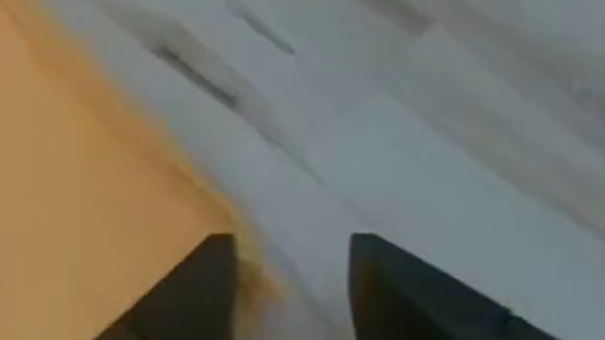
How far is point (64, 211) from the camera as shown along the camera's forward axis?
0.157m

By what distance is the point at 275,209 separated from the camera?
16.0cm

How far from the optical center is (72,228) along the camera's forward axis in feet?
0.513

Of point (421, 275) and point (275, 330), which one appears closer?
point (421, 275)

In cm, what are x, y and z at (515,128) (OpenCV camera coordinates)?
(5.1, -1.0, 16.8)

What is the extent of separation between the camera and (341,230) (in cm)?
16.0

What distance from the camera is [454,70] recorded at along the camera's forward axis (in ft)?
0.562

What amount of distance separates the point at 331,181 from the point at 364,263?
0.064 meters

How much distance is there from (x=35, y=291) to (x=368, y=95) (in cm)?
9.4

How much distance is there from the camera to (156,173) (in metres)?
0.161

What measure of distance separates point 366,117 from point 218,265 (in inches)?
3.34

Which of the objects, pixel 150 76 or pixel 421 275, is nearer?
pixel 421 275

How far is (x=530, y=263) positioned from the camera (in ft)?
0.525

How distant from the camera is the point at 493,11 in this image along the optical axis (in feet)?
0.577

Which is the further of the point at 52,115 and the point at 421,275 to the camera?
the point at 52,115

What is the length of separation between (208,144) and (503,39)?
0.261ft

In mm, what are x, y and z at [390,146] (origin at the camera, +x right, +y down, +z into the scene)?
(21, -6, 166)

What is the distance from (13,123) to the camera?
0.162m

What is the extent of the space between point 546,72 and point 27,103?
13.1 centimetres

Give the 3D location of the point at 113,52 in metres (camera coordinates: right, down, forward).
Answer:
(-0.049, -0.031, 0.168)

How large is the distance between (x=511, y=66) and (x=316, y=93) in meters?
0.049
